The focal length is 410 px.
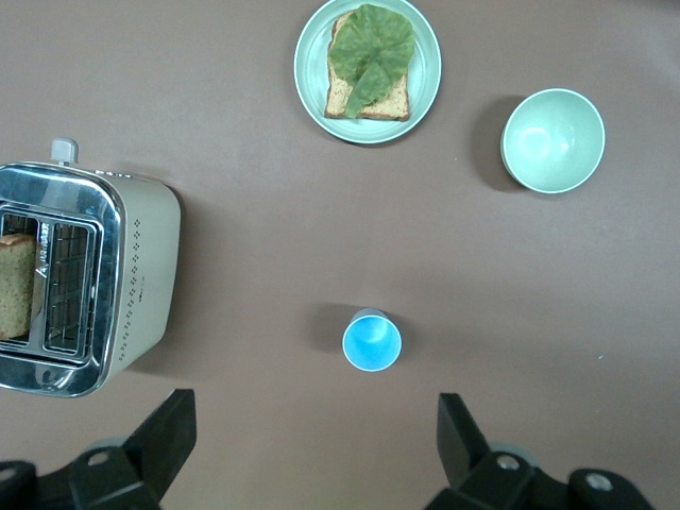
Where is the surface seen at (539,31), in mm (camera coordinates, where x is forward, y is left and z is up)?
(572, -274, 320)

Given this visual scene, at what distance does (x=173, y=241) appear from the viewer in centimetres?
57.2

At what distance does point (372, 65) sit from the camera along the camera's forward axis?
54.5cm

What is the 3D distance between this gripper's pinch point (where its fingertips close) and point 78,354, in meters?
0.403

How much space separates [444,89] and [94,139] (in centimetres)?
50.5

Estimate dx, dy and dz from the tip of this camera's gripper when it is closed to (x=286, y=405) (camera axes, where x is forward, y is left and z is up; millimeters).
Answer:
(477, 79, -165)

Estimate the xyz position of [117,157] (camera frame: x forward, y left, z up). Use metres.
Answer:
(0.588, 0.325, 0.147)

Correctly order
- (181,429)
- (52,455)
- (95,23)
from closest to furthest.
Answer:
1. (181,429)
2. (95,23)
3. (52,455)

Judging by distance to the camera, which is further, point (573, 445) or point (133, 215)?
point (573, 445)

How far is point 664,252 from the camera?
614 millimetres

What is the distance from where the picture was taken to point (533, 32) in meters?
0.572

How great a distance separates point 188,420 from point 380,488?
0.614m

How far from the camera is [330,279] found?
616 mm

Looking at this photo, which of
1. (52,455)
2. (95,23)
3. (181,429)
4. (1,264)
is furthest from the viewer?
(52,455)

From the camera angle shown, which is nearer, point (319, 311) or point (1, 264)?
point (1, 264)

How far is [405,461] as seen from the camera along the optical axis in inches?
25.84

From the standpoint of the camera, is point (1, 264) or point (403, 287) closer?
point (1, 264)

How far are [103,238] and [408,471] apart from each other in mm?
558

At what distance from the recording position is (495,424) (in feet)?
2.129

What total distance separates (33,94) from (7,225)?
268mm

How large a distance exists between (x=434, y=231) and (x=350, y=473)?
40.8cm

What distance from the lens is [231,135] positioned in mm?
587

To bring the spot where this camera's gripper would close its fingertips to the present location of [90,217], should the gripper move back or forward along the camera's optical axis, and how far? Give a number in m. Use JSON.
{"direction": "forward", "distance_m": 0.259}

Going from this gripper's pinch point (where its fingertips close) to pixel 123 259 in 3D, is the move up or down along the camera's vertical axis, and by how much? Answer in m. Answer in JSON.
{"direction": "up", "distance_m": 0.062}

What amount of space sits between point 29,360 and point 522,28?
29.35 inches

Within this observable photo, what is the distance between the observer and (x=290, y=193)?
1.963ft

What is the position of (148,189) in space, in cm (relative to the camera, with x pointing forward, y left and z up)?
(51.1, 24.3, 8.7)
